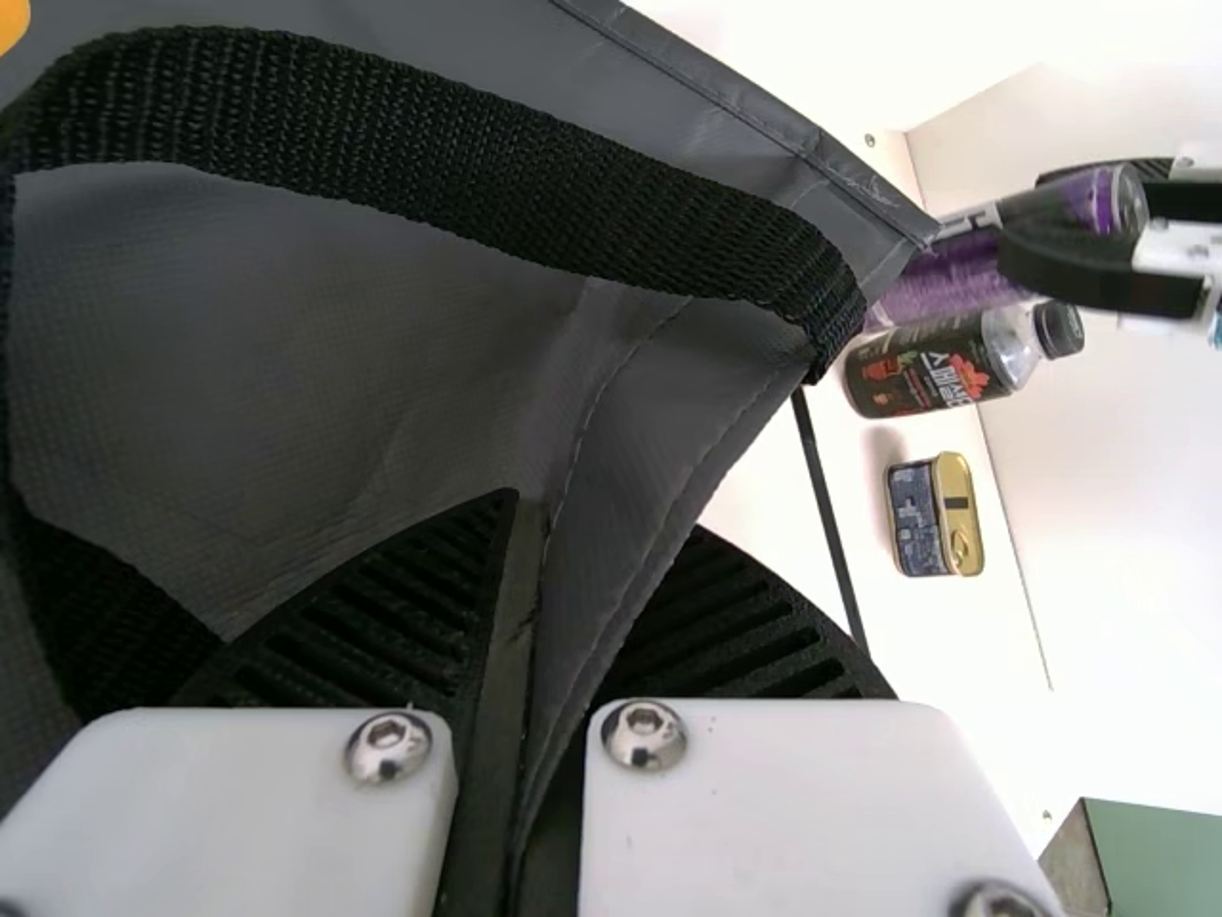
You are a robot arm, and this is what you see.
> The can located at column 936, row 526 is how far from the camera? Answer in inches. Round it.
The can located at column 936, row 526 appears at a camera distance of 22 in.
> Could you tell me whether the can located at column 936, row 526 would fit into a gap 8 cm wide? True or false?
true
